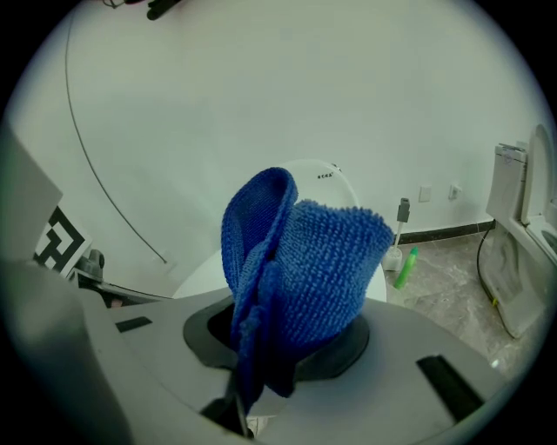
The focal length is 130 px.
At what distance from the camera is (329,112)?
50.9 centimetres

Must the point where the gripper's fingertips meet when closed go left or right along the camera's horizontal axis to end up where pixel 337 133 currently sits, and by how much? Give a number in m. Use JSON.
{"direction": "right", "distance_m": 0.297}

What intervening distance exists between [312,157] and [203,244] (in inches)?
31.02

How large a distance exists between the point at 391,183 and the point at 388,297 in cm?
58.8

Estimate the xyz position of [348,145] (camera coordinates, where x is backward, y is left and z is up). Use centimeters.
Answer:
(-56.3, -35.1, 37.6)

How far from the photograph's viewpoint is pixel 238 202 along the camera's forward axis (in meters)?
0.084

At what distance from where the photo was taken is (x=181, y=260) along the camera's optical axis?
1.871 ft

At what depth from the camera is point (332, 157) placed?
0.620 metres

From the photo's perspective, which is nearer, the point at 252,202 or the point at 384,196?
the point at 252,202

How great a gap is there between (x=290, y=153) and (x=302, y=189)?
0.357 metres

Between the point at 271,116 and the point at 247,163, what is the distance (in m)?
0.315

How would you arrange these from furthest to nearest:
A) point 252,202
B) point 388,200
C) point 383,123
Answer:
point 388,200
point 383,123
point 252,202

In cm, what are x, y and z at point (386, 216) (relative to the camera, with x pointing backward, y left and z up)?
(-66.0, -65.0, 2.0)

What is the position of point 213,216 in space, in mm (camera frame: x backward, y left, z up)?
(-813, 427, 22)

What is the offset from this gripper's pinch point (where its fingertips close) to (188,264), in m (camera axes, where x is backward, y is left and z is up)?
(-0.494, 0.473, -0.184)

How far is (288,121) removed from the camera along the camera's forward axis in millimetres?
584

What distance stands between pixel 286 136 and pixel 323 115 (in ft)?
0.711

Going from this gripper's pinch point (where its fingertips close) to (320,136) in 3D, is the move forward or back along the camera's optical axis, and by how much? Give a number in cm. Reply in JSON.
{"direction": "forward", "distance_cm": 47.7}

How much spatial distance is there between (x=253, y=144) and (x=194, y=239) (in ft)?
2.105

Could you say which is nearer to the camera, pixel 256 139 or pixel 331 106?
pixel 331 106

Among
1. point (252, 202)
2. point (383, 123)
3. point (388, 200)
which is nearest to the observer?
point (252, 202)

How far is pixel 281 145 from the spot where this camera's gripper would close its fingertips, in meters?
0.723

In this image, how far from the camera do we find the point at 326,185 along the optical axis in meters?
0.398

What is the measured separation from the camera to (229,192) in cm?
92.3

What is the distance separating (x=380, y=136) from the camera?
1.582 ft

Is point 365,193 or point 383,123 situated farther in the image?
point 365,193

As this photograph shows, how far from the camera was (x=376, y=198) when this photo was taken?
0.637 meters
